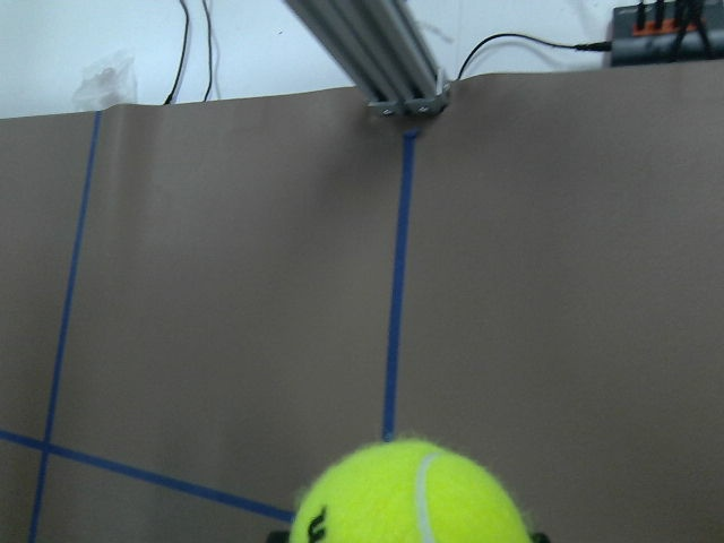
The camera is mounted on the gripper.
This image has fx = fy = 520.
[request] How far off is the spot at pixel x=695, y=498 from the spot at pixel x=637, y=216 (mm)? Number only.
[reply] 203
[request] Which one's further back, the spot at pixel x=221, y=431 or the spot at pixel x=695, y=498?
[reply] spot at pixel x=221, y=431
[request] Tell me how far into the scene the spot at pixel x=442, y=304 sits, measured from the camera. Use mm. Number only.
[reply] 446
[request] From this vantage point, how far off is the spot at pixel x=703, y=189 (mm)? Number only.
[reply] 379
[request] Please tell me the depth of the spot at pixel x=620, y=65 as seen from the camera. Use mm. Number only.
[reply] 413
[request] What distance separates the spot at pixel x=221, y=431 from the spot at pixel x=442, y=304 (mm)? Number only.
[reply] 259
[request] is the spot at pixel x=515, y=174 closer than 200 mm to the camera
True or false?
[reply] false
